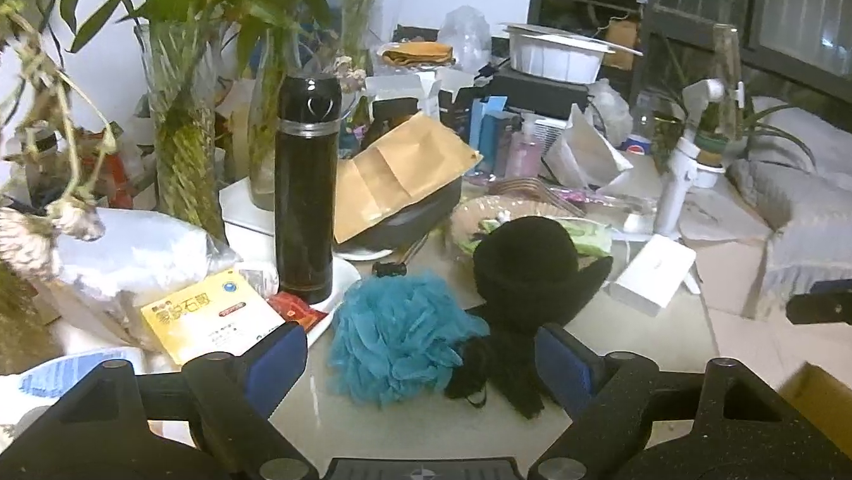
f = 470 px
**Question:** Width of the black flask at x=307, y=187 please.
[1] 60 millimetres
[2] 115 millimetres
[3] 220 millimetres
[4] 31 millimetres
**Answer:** 1

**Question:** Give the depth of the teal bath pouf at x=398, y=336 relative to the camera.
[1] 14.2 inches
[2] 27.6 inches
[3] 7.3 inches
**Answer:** 1

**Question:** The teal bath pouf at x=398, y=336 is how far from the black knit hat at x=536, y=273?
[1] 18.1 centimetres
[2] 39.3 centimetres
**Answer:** 1

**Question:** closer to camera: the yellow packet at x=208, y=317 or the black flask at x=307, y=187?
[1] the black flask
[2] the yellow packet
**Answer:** 2

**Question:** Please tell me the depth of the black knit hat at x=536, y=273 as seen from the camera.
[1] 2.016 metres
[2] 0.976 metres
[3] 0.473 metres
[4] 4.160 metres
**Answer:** 3

